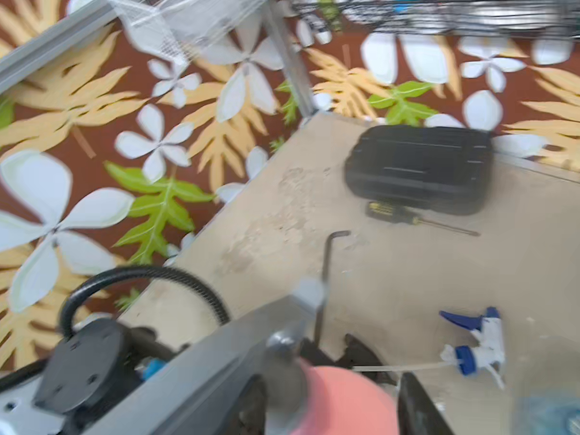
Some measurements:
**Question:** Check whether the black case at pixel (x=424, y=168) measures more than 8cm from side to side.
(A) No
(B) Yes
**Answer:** B

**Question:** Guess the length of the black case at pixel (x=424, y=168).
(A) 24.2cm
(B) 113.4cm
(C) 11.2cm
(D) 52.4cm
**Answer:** A

